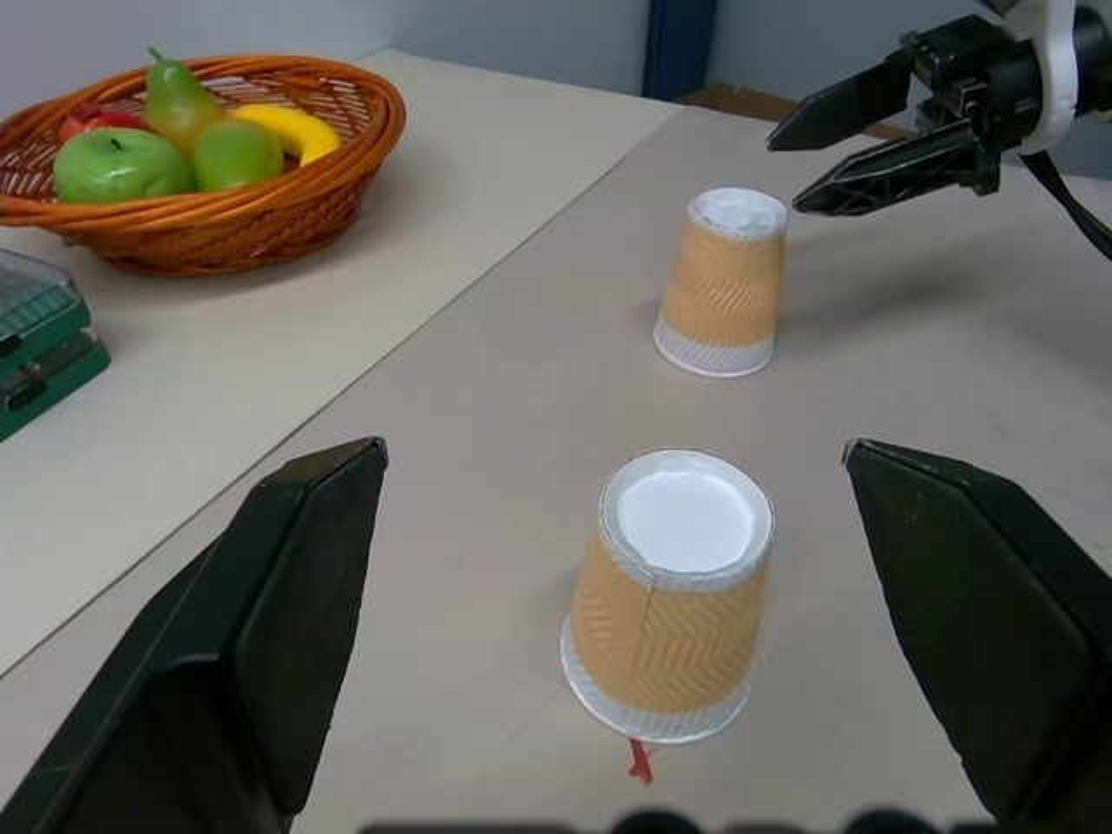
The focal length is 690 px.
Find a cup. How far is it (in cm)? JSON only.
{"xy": [716, 325], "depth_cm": 35.7}
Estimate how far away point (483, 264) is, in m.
0.460
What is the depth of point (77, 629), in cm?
26.2
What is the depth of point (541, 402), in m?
0.358
